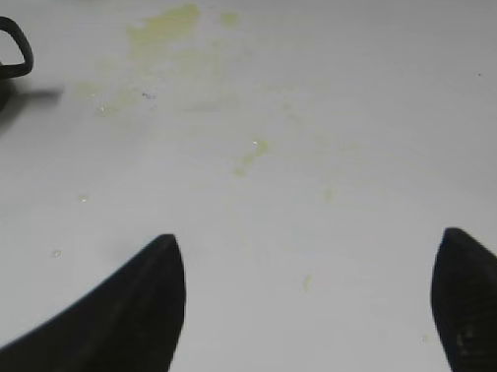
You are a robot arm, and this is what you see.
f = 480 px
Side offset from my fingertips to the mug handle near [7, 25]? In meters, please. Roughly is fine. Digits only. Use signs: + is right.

-0.23

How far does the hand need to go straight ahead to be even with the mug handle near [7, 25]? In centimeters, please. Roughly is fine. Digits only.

30

